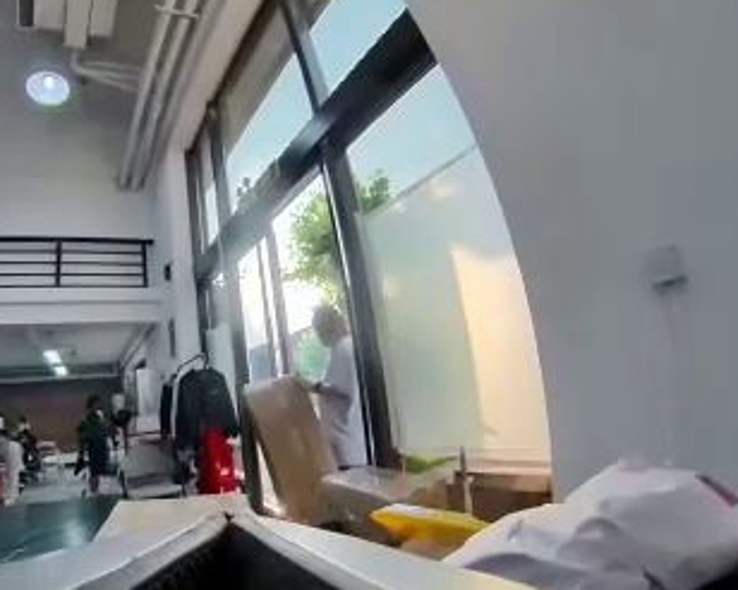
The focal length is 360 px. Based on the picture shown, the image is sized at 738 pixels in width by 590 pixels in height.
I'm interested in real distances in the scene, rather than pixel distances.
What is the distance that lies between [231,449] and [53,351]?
14.830 ft

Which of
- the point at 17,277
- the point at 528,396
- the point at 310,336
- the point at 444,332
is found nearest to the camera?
the point at 528,396

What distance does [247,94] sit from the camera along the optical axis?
3.194 m

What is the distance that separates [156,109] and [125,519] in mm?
4666

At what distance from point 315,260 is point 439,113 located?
1.120m

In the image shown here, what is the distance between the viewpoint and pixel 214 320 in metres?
3.695

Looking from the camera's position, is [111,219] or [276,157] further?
[111,219]

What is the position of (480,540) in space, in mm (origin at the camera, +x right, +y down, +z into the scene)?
(147, 272, 383)

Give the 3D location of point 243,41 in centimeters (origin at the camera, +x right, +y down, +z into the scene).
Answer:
(-106.3, -261.3, 321.2)

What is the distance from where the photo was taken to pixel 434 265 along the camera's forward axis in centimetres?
171.1

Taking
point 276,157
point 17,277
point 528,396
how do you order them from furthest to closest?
point 17,277 → point 276,157 → point 528,396

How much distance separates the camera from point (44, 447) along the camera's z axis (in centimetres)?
458.4

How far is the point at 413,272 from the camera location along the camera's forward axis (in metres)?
1.793

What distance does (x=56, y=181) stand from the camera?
12.947 ft

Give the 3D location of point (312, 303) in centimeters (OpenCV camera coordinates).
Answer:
(-35.3, 5.0, 233.8)

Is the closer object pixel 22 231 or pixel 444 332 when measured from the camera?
pixel 444 332

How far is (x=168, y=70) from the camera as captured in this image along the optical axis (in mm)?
3368

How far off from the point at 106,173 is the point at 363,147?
4.721m

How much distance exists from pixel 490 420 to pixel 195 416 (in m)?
2.250

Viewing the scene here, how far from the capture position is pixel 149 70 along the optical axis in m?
3.246

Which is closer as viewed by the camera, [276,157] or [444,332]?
[444,332]

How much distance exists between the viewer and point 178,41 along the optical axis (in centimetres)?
311.4

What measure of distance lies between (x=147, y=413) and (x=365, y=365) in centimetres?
356.6
